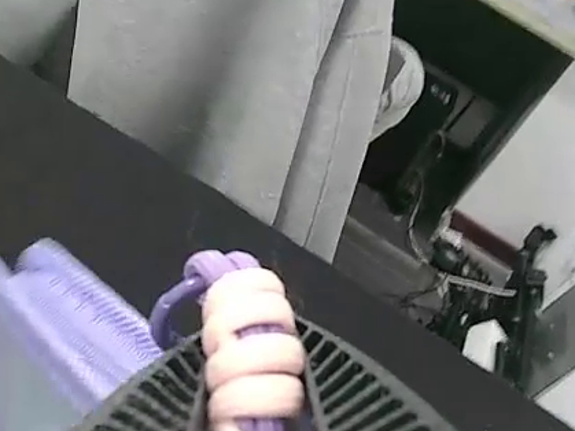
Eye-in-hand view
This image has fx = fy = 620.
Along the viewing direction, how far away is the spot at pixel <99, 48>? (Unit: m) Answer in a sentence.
The estimated depth of the spot at pixel <99, 48> from the camera is 0.669 m.
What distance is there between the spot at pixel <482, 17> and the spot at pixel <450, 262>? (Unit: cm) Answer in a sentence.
From the spot at pixel <482, 17> to the spot at pixel <450, 262> it is 63.4 cm.
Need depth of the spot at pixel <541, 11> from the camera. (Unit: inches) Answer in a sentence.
From the lens, the spot at pixel <541, 11> is about 55.4 in away.
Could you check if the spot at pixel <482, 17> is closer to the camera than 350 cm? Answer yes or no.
yes
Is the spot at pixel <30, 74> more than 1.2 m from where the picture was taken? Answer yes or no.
no
